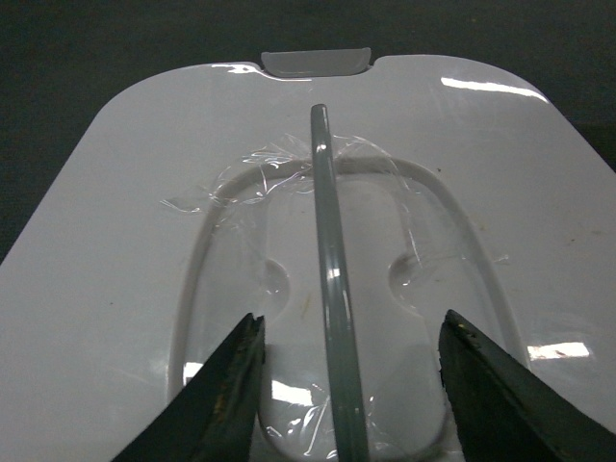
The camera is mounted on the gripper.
What's the camera depth reading for the lid @ 107,221?
Answer: 141 millimeters.
Depth-wise, which is further back, the point at 200,307 or the point at 47,207?
Answer: The point at 47,207.
What's the depth of the point at 522,175 in this frame?
Answer: 150 millimeters.
the point at 202,159 or the point at 24,273 nearer to camera
Answer: The point at 24,273.
For the point at 271,281 and the point at 85,189, whose distance to the camera is larger?
Answer: The point at 85,189.
Judging from the image, how far is the lid @ 107,221 from the point at 24,273?
Answer: 30 millimeters.
What's the distance between the point at 202,159 and the point at 85,189?
Answer: 44 millimeters.
